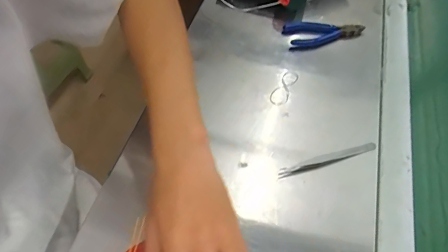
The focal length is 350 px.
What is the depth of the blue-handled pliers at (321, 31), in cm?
56.2
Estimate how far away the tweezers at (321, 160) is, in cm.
42.1
